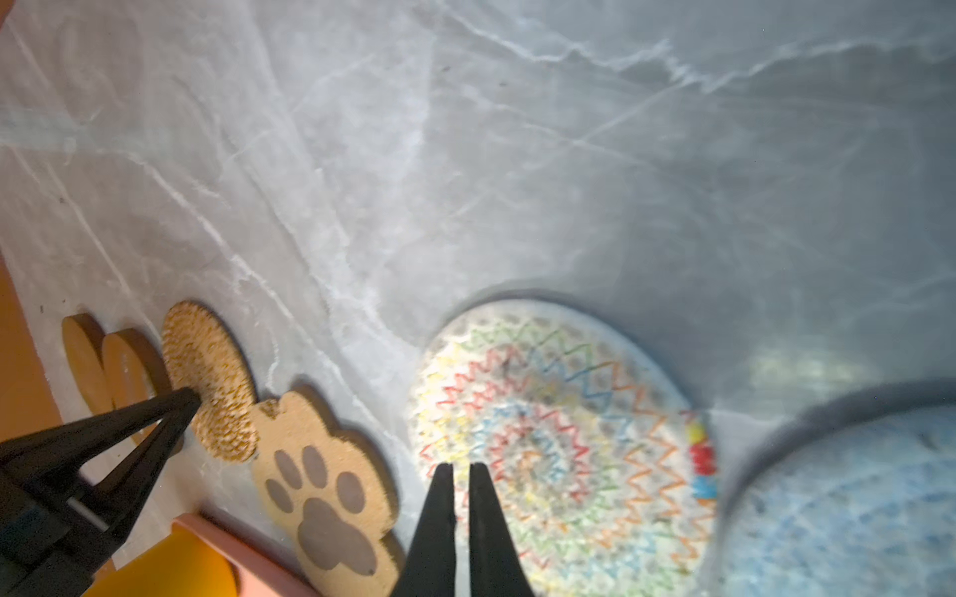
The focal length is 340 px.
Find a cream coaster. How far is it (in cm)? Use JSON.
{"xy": [559, 413], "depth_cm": 10.6}
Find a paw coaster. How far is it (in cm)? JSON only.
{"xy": [320, 480], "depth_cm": 17.7}
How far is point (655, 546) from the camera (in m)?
0.101
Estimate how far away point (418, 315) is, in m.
0.131
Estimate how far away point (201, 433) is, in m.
0.240
